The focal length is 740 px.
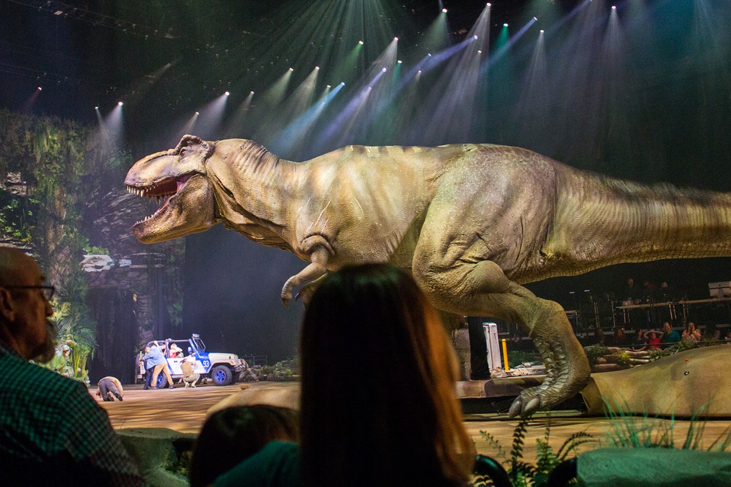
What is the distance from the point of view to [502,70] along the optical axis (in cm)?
1509

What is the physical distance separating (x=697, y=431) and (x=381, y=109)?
13219 mm

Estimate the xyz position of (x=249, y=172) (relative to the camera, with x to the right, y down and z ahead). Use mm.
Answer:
(-852, -516, 5304)

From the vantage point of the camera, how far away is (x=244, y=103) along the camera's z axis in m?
16.5

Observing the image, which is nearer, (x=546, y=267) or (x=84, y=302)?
(x=546, y=267)

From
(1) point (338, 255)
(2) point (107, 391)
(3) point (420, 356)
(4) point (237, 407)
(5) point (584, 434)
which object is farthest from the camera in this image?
(2) point (107, 391)

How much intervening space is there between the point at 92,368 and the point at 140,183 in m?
11.7

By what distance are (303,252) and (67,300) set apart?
38.8ft

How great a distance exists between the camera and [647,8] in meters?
12.9

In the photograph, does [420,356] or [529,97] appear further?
[529,97]

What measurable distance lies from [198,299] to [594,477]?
16.1 m

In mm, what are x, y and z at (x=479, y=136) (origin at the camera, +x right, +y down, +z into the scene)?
(2334, -2245, 15511)

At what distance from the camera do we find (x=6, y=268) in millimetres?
1614

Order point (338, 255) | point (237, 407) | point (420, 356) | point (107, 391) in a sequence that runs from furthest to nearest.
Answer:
point (107, 391)
point (338, 255)
point (237, 407)
point (420, 356)

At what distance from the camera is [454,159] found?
497 centimetres

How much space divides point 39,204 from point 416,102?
8.36m

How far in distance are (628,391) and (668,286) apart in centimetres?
1012

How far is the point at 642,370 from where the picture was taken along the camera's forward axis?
14.7 ft

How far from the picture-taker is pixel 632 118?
45.9ft

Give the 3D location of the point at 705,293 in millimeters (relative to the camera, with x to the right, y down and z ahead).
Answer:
(5714, 798, 13361)

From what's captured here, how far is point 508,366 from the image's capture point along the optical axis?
417 inches

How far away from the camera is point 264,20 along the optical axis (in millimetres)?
13289

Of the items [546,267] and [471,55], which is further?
[471,55]
